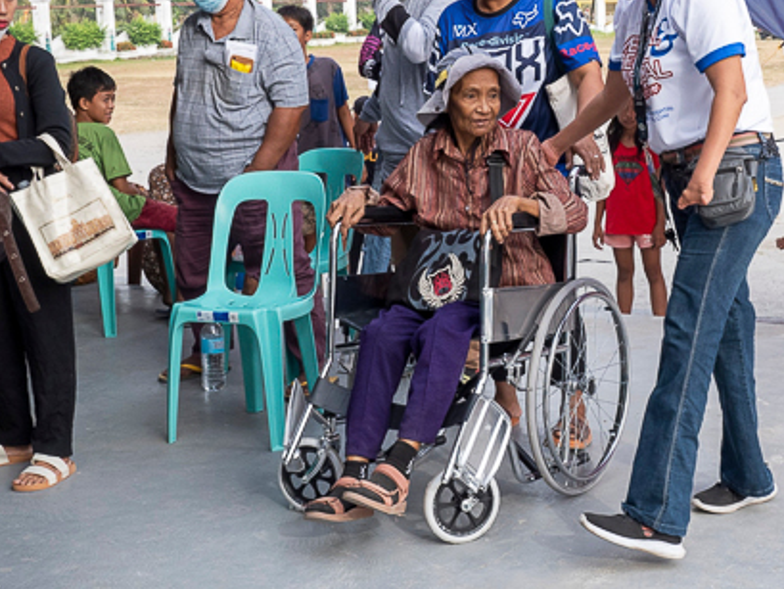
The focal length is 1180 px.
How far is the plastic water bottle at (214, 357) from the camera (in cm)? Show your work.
Endpoints: (211, 323), (214, 391)
Actual size ≈ 27.8 cm
Size in the image = sqrt((214 - 211)^2 + (391 - 323)^2) = 68 px
Depth = focal length * actual size / size in the image = 1180 * 27.8 / 68 = 482.4 cm
